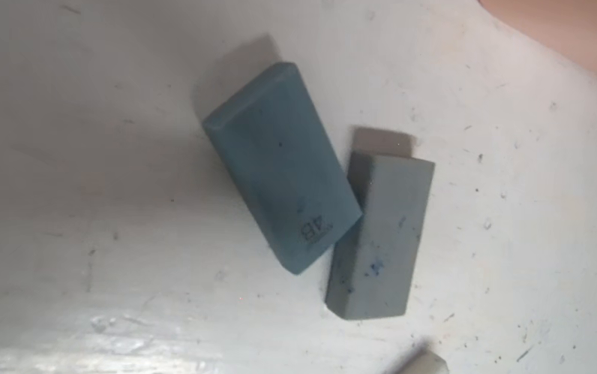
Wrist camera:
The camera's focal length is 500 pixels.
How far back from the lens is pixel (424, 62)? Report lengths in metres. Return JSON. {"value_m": 0.152}
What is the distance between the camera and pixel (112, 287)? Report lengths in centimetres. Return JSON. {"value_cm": 11.1}
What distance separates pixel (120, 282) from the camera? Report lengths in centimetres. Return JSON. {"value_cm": 11.2}
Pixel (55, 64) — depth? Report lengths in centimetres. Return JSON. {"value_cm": 9.5}
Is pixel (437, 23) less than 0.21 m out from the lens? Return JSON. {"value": true}
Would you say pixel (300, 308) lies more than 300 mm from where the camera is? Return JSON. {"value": false}
